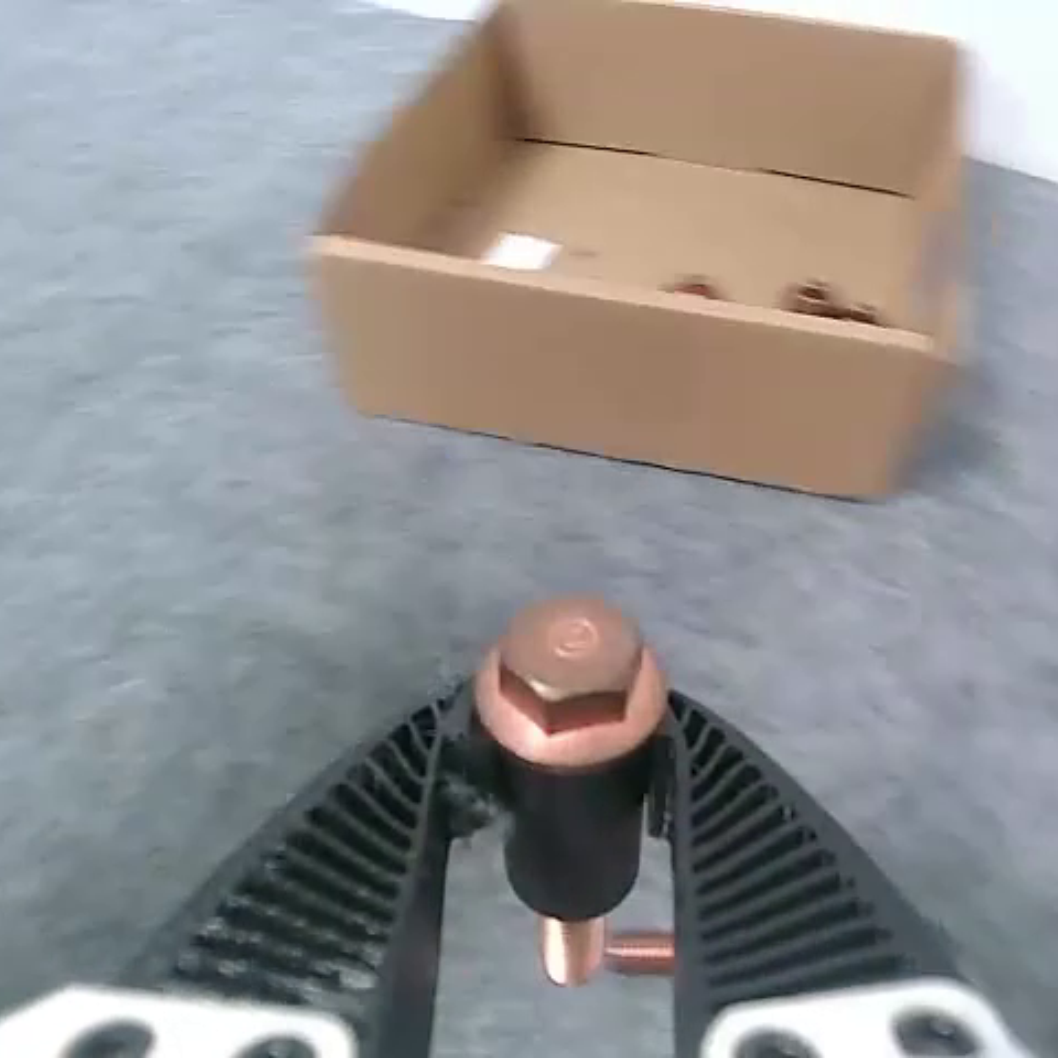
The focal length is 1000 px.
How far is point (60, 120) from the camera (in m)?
0.44
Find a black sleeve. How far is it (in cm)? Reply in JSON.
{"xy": [571, 847], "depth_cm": 12.4}
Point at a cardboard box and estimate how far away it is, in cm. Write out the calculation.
Location: (627, 384)
Edges: (339, 193), (964, 276)
Apparent span = sqrt((964 - 339)**2 + (276 - 193)**2) = 630 px
Actual span ~ 19.4 cm
Distance from the camera = focal length * actual span / apparent span = 1000 * 19.4 / 630 = 30.8 cm
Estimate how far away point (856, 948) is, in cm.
8.4
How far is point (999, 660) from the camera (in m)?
0.29
